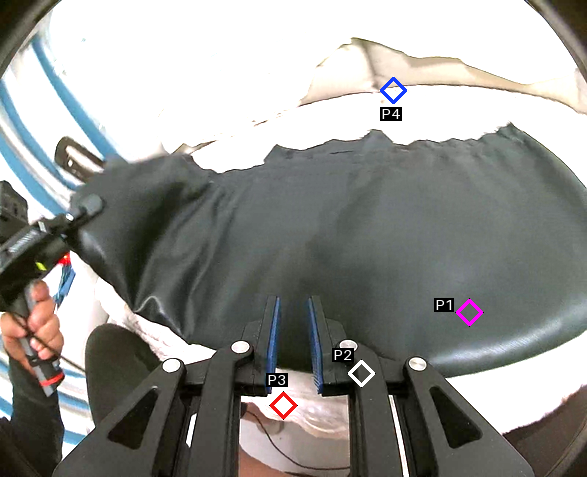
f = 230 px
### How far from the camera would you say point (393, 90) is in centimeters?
36.0cm

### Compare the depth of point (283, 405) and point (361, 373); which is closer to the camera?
point (361, 373)

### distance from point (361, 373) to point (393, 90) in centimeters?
51.4cm

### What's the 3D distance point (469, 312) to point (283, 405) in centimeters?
14.2cm

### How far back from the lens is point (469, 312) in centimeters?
9.2cm

